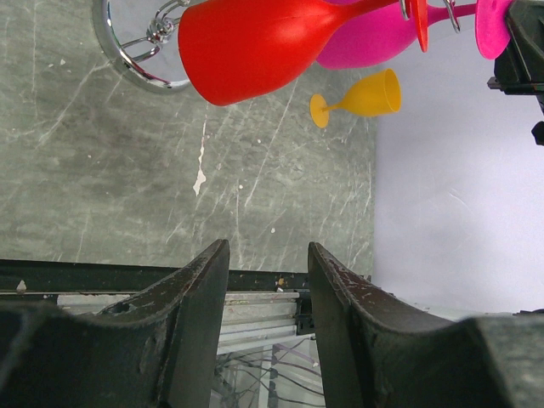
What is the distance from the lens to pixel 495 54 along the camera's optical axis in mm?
258

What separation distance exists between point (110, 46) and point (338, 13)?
286 millimetres

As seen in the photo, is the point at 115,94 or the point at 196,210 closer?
the point at 115,94

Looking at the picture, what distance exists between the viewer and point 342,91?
822 mm

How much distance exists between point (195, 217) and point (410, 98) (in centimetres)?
78.2

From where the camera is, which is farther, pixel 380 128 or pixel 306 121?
pixel 380 128

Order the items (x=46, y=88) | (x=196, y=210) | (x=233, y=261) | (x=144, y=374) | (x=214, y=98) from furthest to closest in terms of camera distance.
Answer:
(x=233, y=261), (x=196, y=210), (x=46, y=88), (x=214, y=98), (x=144, y=374)

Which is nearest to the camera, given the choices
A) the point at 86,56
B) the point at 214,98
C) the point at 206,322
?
the point at 206,322

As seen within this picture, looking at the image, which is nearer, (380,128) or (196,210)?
(196,210)

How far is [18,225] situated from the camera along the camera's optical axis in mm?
317

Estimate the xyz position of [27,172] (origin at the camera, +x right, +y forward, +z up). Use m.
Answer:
(-0.241, 0.325, 0.033)

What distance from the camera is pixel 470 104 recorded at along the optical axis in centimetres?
85.1

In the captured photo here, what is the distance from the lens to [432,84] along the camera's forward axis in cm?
92.6

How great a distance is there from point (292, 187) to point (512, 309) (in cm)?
57.0

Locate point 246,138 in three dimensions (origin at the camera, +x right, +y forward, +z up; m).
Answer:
(-0.041, 0.558, 0.114)

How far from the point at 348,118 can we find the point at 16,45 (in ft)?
2.233

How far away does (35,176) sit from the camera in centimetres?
32.9

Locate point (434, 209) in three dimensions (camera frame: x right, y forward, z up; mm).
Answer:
(429, 865, -9)

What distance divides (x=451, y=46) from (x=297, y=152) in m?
0.613

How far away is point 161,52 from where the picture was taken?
42.0 cm

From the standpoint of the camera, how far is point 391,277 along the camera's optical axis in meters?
0.911

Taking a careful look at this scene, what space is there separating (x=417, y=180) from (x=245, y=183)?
570 millimetres

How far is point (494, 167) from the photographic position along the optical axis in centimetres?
79.3
